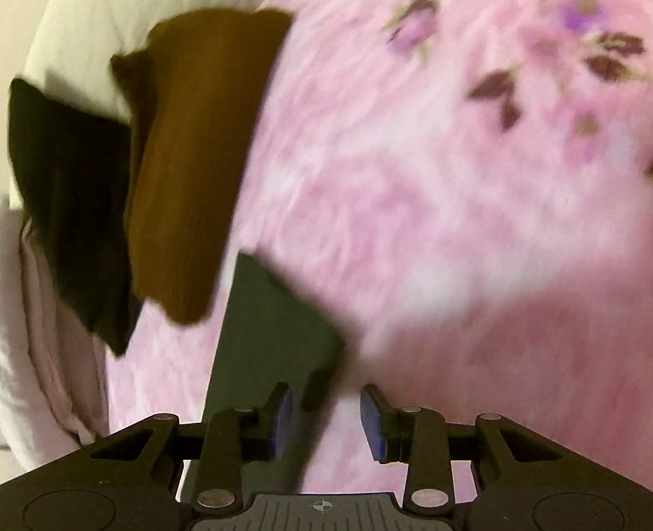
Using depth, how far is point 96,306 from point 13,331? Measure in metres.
I'd say 0.217 metres.
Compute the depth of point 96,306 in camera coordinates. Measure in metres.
0.351 metres.
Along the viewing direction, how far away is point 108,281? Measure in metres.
0.348 metres or so.
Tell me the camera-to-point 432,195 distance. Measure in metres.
Somewhere near 0.154 metres.
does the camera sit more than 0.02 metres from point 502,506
yes
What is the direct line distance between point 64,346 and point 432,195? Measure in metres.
That's roughly 0.580 metres.
